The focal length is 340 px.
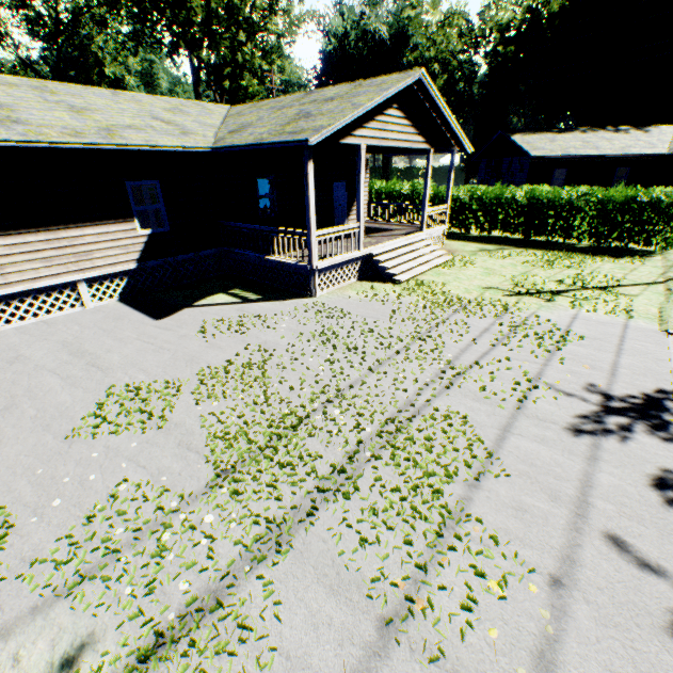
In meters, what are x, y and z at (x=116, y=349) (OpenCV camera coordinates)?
(-5.26, 0.31, 8.19)

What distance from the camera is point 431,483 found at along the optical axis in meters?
4.47

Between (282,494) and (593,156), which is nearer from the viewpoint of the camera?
(282,494)

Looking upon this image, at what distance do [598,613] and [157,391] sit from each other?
6.95m

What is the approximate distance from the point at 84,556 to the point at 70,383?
4.32 m

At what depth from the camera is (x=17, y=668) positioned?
115 inches

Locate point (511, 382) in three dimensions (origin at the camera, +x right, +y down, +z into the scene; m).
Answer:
(3.42, 0.90, 6.66)

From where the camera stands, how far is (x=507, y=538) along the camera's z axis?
12.7 feet

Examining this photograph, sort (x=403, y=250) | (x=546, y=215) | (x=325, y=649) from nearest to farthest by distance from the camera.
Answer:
(x=325, y=649)
(x=403, y=250)
(x=546, y=215)

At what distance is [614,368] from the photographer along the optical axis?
705cm

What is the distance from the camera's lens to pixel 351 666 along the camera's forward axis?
9.46ft

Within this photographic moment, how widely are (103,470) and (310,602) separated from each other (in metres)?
3.48

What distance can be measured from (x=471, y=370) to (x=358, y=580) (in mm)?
4763

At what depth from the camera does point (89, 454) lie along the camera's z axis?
512 cm

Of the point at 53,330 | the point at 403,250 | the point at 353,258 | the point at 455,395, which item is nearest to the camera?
the point at 455,395

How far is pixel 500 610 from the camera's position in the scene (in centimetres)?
323

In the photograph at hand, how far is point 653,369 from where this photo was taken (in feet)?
22.9

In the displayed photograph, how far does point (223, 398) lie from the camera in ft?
20.8

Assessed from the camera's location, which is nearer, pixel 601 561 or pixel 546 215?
pixel 601 561

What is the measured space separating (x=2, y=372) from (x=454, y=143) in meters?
18.1

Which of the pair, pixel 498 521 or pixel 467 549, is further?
pixel 498 521

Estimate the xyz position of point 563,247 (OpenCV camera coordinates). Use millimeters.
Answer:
(11617, -4514, 17436)

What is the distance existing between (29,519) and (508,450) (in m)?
6.39
